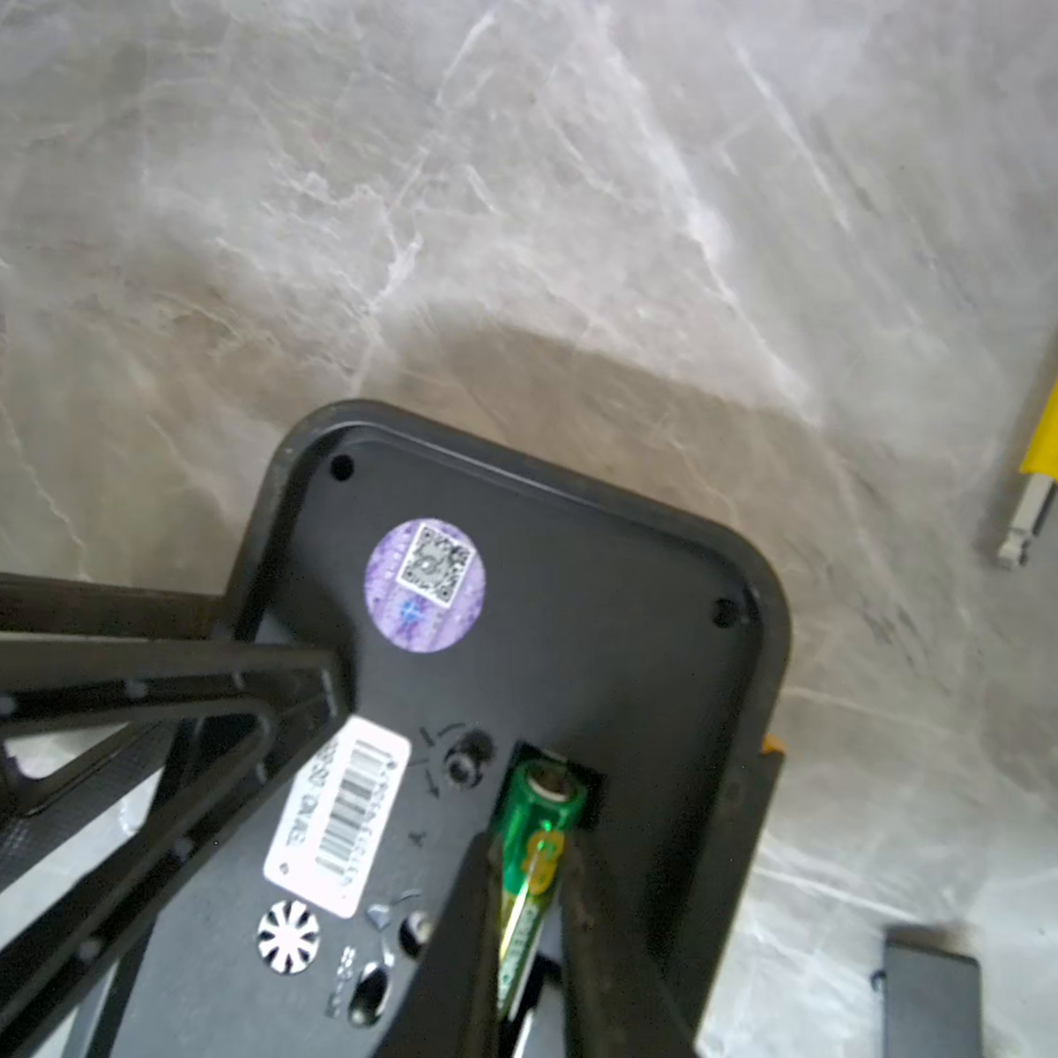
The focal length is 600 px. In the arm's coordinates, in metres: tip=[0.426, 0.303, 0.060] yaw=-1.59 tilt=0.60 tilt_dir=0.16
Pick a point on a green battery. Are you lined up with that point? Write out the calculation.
Green battery: at (540, 804)
Where the gripper would land, going straight down: (535, 848)
Gap right in the image ≈ 0.001 m
Gap up in the image ≈ 0.007 m
Image right, in the arm's axes = (cos(yaw), sin(yaw)) = (cos(-1.59), sin(-1.59)) = (-0.019, -1.000)
Image up, in the arm's axes = (-sin(yaw), cos(yaw)) = (1.000, -0.019)
Move = gap right · image right + gap up · image up = 0.001 · (-0.019, -1.000) + 0.007 · (1.000, -0.019) = (0.007, -0.001) m
Target = tip + move = (0.426, 0.303) + (0.007, -0.001) = (0.433, 0.302) m
Length of the move = √(0.007² + (-0.001)²) = 0.007 m
Lined up (within 0.02 m)? 0.007 < 0.02, so yes
